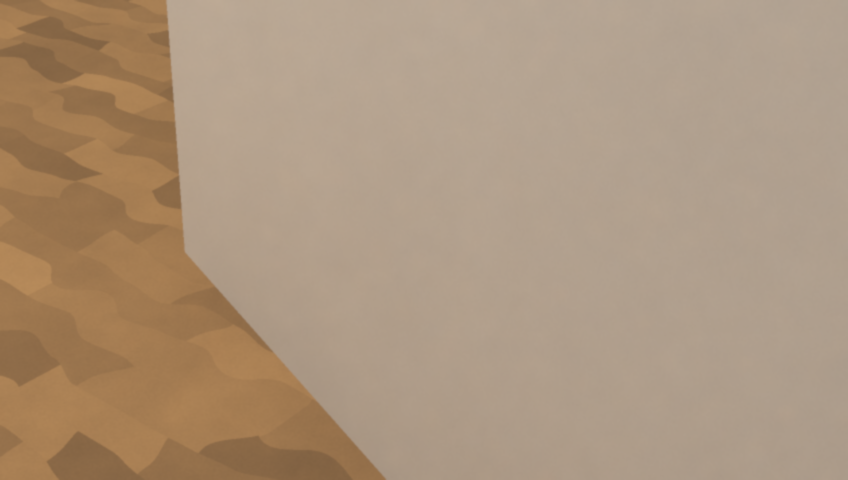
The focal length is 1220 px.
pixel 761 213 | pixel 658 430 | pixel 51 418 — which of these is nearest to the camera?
pixel 761 213

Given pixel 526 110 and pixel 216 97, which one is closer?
pixel 526 110

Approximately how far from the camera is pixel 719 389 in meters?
0.224

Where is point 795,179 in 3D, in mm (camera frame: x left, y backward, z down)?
(-60, -196, -10)

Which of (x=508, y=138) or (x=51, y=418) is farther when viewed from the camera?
(x=51, y=418)

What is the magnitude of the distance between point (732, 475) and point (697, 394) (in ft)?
0.053

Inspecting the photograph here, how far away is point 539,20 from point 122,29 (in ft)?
1.563

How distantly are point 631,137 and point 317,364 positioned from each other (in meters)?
0.182

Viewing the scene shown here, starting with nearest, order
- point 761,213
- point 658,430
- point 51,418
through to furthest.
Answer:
point 761,213
point 658,430
point 51,418

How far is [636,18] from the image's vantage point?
0.219 meters

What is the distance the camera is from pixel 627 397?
0.249 meters

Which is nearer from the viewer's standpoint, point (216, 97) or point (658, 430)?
point (658, 430)

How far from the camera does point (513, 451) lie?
29.4 centimetres

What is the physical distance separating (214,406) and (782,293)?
0.227 m

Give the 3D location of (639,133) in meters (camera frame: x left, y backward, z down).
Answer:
(-0.040, -0.226, -0.020)

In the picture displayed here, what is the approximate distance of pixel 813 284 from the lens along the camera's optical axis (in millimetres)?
198

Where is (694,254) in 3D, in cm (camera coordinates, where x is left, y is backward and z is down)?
(-4.9, -22.1, 0.3)

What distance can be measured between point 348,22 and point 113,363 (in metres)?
0.159

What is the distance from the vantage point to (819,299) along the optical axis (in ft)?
0.649

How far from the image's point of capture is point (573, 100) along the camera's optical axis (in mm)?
240

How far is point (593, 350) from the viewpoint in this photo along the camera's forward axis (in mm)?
255

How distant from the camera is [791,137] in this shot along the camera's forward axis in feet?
0.638

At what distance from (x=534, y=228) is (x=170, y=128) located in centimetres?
33.8
